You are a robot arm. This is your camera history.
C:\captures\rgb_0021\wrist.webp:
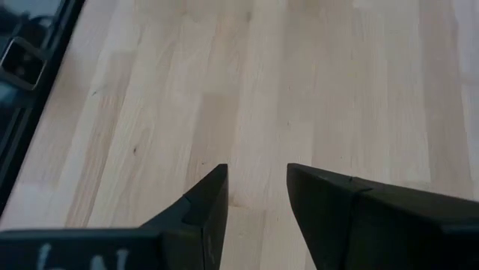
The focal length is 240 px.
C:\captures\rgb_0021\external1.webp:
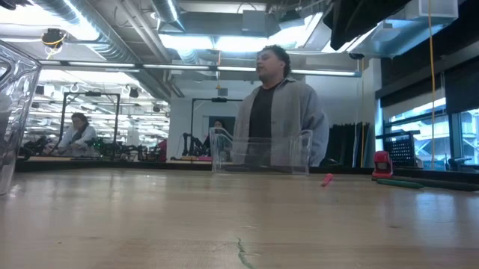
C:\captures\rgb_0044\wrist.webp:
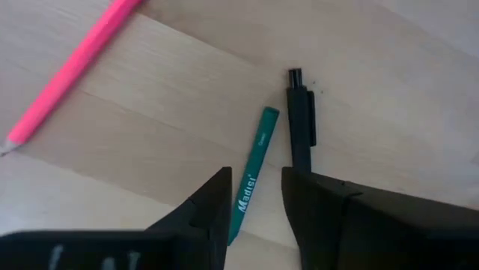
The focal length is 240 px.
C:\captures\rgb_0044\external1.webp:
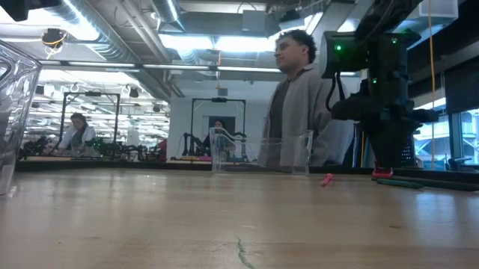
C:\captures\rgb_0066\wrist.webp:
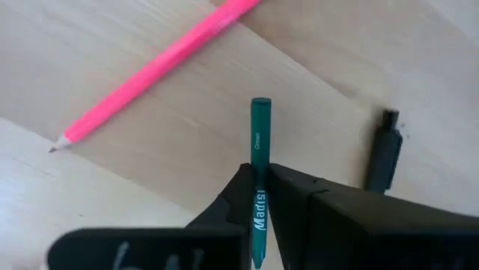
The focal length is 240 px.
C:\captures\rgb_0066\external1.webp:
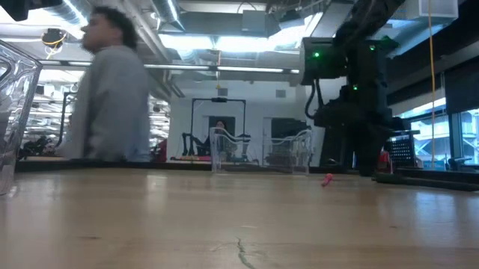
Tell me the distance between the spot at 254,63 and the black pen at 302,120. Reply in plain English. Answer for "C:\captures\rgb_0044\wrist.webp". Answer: As the crow flies, the spot at 254,63 to the black pen at 302,120 is 1.5 inches.
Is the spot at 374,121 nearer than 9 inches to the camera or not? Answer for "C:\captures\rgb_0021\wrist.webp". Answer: No.
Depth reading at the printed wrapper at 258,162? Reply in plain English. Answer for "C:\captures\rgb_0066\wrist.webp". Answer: The distance from the camera to the printed wrapper at 258,162 comes out to 4.1 inches.
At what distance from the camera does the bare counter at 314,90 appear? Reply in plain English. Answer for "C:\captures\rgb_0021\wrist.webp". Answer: The image puts the bare counter at 314,90 at a depth of 12.2 inches.
